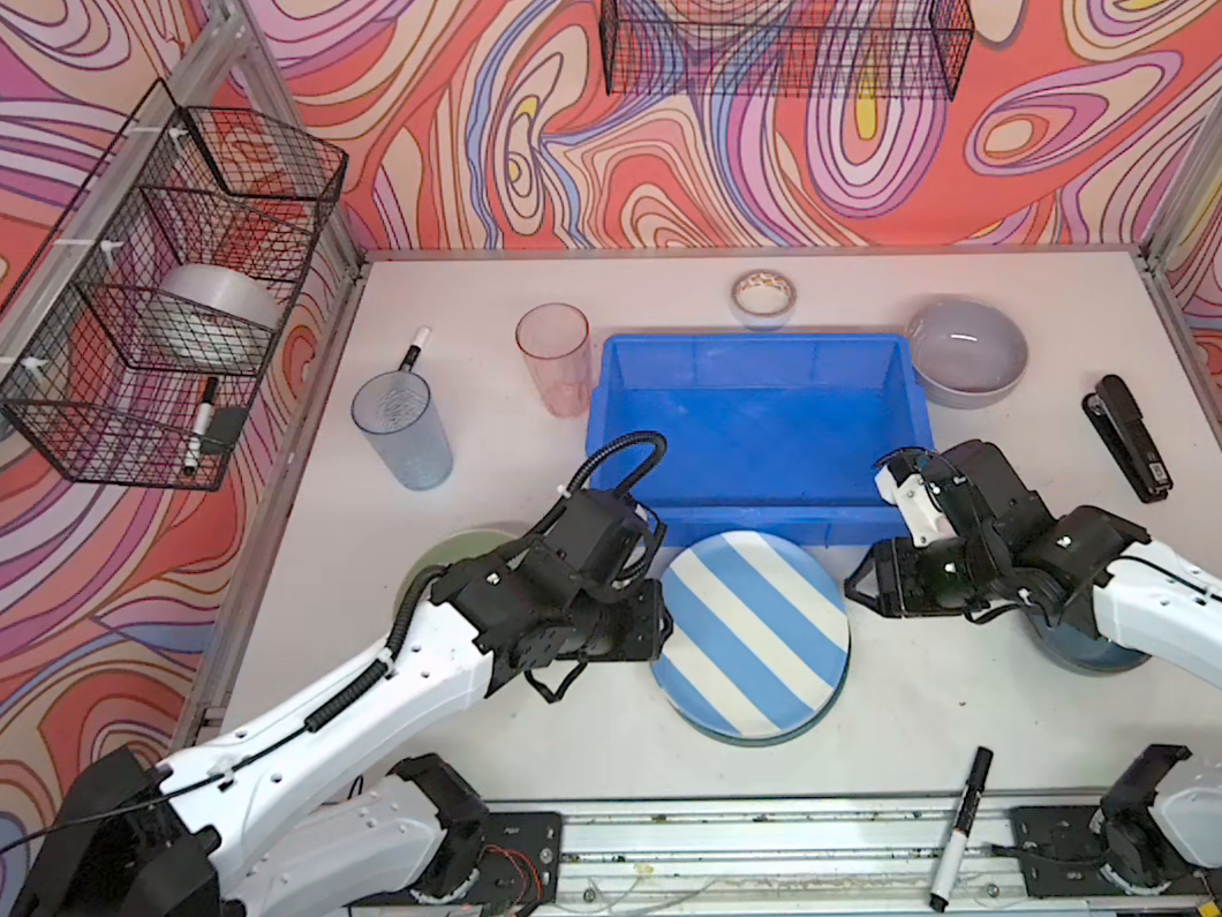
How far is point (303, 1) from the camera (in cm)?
97.8
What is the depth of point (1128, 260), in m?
1.254
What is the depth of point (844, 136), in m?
1.147
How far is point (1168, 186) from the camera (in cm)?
122.3
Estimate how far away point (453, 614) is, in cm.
55.3
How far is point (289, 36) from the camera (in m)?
1.008
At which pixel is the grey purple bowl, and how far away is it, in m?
(977, 352), 1.100 m
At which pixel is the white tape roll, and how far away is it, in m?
(216, 317), 0.711 m
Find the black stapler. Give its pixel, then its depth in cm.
(1113, 408), 101.1 cm
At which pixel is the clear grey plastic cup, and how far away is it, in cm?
(394, 412), 97.9 cm
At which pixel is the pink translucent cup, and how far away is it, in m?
(553, 338), 0.970 m
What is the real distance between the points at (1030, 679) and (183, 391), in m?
0.855
